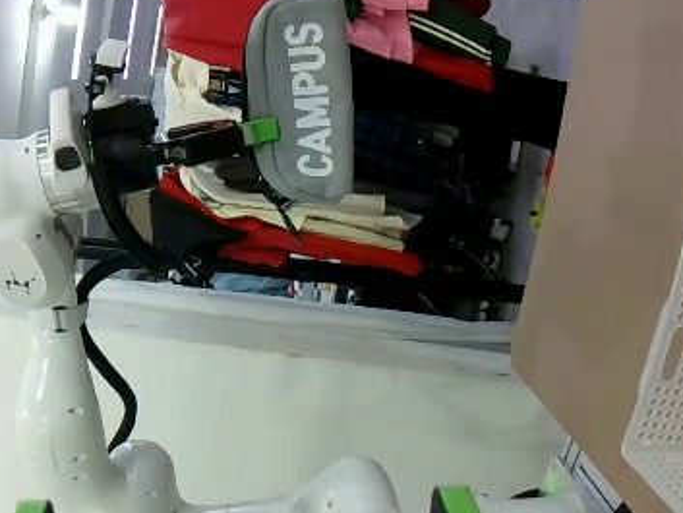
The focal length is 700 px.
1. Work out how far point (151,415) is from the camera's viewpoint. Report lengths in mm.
approx. 1901 mm
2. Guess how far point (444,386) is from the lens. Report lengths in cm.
approx. 205.0 cm
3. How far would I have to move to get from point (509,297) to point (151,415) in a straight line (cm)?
approx. 128.8 cm
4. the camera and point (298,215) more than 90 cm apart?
yes
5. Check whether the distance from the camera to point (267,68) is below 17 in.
no
